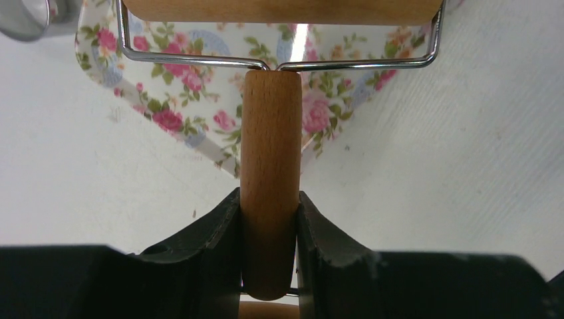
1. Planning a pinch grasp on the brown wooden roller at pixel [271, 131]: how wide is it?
2.2 cm.
